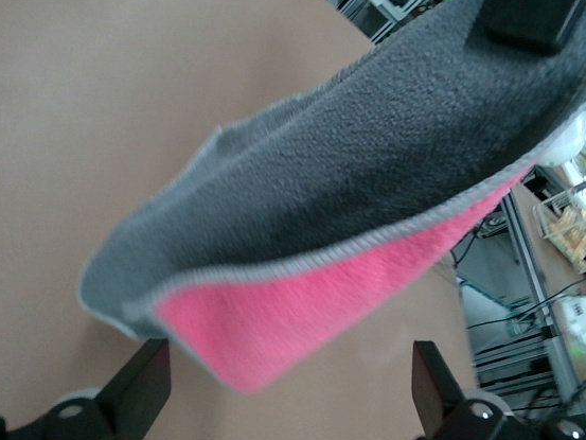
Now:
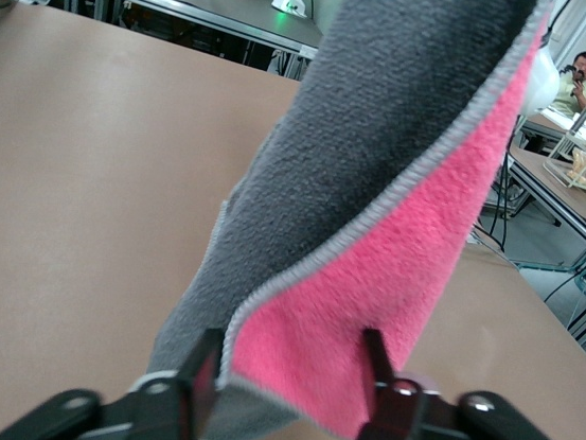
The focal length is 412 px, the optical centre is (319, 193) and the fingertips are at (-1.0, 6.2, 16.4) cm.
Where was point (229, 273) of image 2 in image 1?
[198, 217]
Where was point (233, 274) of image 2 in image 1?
[201, 222]
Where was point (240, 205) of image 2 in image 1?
[231, 167]
